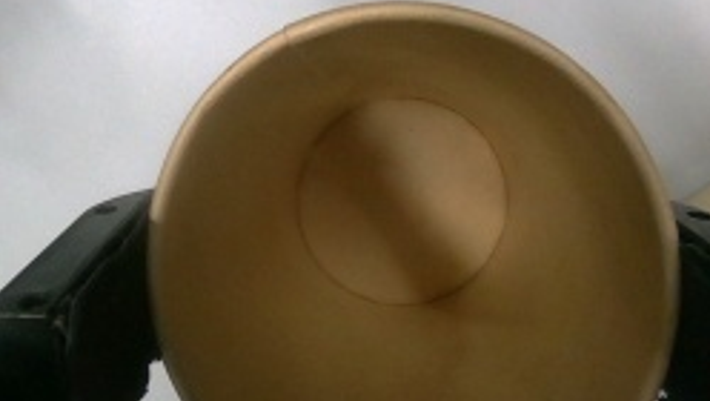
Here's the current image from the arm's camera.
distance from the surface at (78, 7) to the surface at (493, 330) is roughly 24.3 cm
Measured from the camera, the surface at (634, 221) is 8.0 cm away.
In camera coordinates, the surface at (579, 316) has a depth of 9.3 cm.
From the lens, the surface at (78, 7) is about 27.3 cm away.
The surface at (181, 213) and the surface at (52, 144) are 23.2 cm apart.
